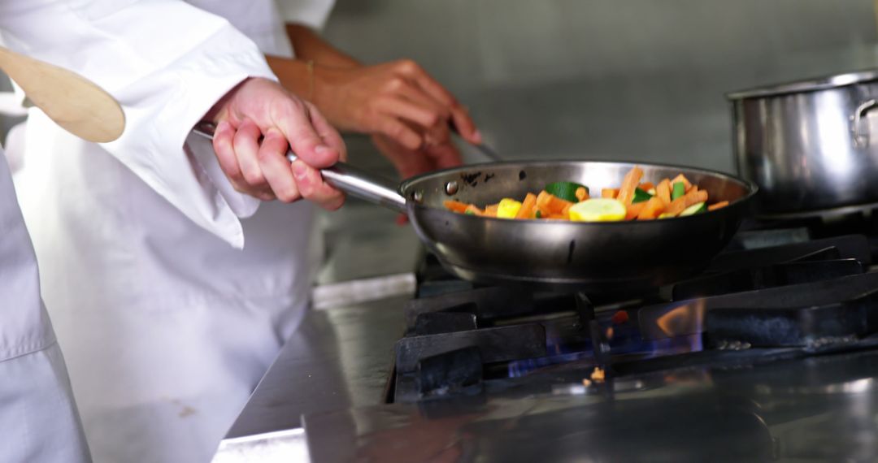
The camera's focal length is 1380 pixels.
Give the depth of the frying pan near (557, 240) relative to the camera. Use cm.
97.2 centimeters.

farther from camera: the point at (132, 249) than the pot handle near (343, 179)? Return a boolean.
True

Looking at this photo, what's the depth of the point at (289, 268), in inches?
57.5 inches.

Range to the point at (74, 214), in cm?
143.5 centimeters.

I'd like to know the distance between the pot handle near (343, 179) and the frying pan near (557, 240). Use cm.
21.6 centimeters.

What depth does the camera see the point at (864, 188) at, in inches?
49.0 inches.

